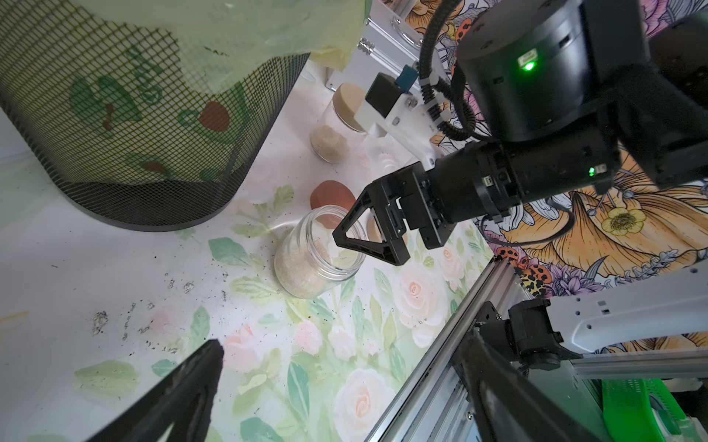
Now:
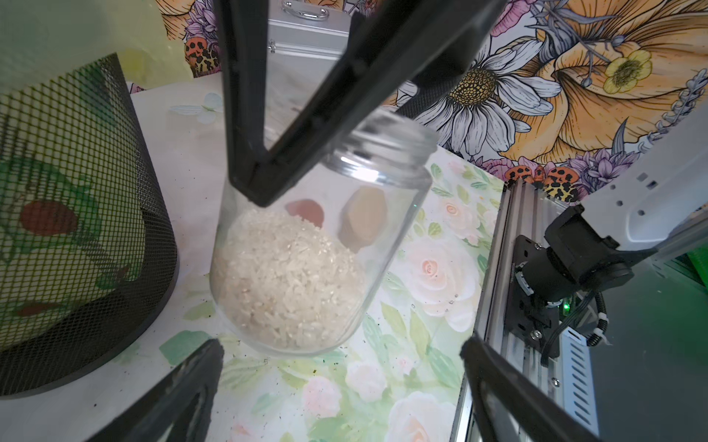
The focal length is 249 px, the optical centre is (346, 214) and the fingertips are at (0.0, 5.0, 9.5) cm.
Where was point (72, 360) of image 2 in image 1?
[150, 216]
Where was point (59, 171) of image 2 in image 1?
[243, 94]
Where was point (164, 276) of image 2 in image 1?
[232, 191]
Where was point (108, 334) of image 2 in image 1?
[181, 212]
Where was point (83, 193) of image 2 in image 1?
[246, 114]
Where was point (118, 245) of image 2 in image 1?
[229, 155]
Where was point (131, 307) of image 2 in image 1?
[204, 201]
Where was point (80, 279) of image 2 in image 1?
[195, 164]
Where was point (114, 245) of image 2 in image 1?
[231, 153]
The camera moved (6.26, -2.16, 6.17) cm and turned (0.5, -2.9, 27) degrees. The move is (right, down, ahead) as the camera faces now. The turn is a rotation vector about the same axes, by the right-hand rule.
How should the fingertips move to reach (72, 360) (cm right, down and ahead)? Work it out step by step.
Match in image 1: (150, 216)
Lens distortion: small
Without the rotation = (150, 216) rotated by (-0.5, 2.9, -27) degrees = (191, 301)
Parallax in x = 191 − 72 = 119 px
Pixels from centre = 191 − 346 = -155 px
Depth = (focal length × move right − pixels from centre × move ahead) ÷ parallax = (249 × 6.26 − (-155) × 6.17) ÷ 119 = (1558.74 − (-956.35)) ÷ 119 = 2515.09 ÷ 119 = 21.1 cm
Right of the camera ≈ -23.3 cm
Down from the camera ≈ 11.7 cm
Offset = (right, down, depth) − fingertips = (-23.3, 11.7, 21.1) − (0.0, 5.0, 9.5) = (-23.3, 6.7, 11.6) cm
Between the fingers? no
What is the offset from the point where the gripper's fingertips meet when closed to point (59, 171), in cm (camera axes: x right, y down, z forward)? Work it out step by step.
Match in image 1: (243, 94)
Lens distortion: small
Without the rotation = (243, 94) rotated by (-0.5, 2.9, -27) degrees = (216, 155)
Parallax in x = 216 − 59 = 157 px
Pixels from centre = 216 − 346 = -130 px
Depth = (focal length × move right − pixels from centre × move ahead) ÷ parallax = (249 × 6.26 − (-130) × 6.17) ÷ 157 = (1558.74 − (-802.1)) ÷ 157 = 2360.84 ÷ 157 = 15.0 cm
Right of the camera ≈ -17.4 cm
Down from the camera ≈ -2.4 cm
Offset = (right, down, depth) − fingertips = (-17.4, -2.4, 15.0) − (0.0, 5.0, 9.5) = (-17.4, -7.4, 5.5) cm
Between the fingers? no
